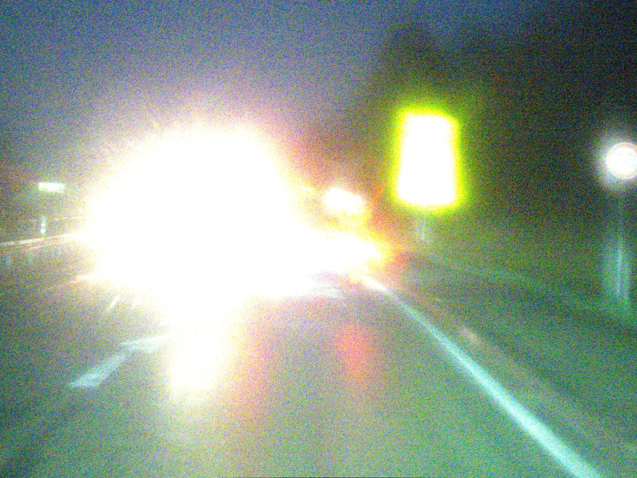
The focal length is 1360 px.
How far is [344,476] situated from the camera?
780 cm

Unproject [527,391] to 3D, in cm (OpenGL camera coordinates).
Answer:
(173, -125, -1128)

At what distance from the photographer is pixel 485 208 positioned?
5610 centimetres

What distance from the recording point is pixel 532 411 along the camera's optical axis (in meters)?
10.3

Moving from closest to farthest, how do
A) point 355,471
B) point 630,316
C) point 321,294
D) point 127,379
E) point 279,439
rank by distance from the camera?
point 355,471, point 279,439, point 127,379, point 321,294, point 630,316

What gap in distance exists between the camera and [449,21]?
183 feet

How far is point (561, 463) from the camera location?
8307 mm

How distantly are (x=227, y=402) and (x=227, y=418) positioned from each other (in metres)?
0.34

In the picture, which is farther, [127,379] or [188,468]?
[127,379]

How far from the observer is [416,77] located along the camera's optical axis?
5613 centimetres

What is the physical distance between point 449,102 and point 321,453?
1908 inches

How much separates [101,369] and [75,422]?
314cm

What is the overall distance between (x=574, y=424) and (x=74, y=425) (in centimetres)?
356

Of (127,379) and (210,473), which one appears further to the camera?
(127,379)

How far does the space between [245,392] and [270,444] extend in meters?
2.59

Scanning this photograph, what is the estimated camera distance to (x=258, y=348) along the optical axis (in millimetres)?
18971

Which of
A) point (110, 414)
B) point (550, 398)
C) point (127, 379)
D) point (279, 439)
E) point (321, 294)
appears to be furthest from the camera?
point (321, 294)

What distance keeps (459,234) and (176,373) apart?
44.3 metres

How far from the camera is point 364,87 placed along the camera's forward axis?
5621cm

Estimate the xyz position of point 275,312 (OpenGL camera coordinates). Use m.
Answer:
(-0.60, -1.04, -19.27)

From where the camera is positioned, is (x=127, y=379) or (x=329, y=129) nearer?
(x=127, y=379)

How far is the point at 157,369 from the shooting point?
518 inches

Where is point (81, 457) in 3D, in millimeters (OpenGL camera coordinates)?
(-1475, -1351, -8494)
